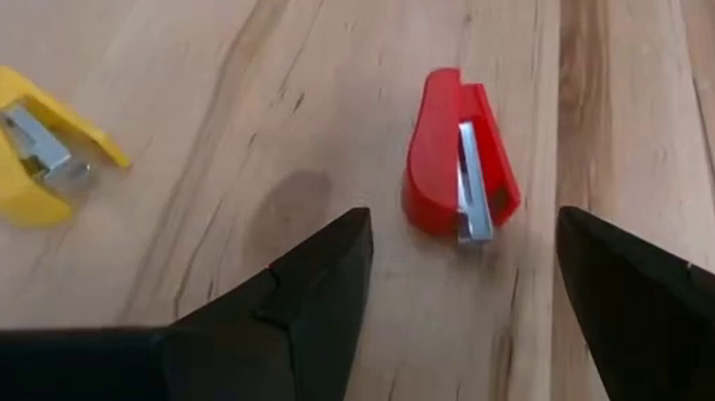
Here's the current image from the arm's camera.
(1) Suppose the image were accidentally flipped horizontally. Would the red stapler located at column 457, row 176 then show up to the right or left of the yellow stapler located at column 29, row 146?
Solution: left
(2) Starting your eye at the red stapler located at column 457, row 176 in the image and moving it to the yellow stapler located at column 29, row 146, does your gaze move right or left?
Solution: left
